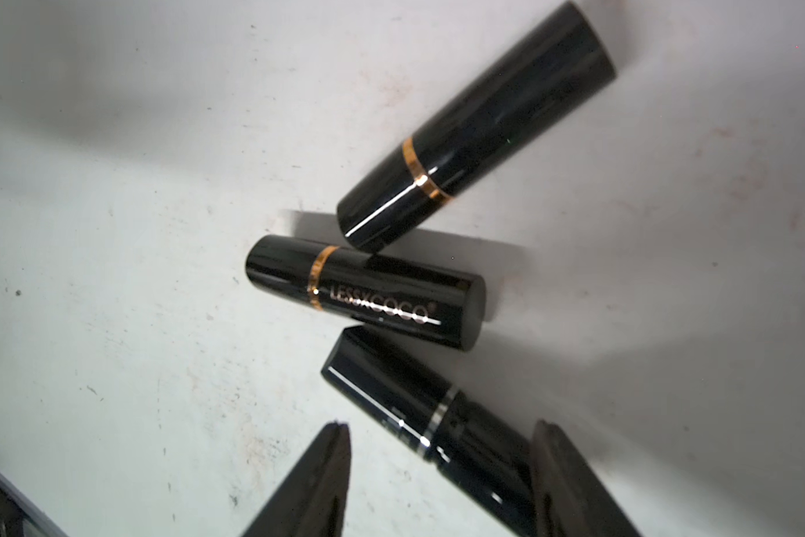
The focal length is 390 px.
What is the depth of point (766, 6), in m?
0.08
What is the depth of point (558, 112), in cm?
8.8
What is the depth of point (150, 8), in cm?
16.5
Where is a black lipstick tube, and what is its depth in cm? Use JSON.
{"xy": [555, 68], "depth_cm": 8.2}
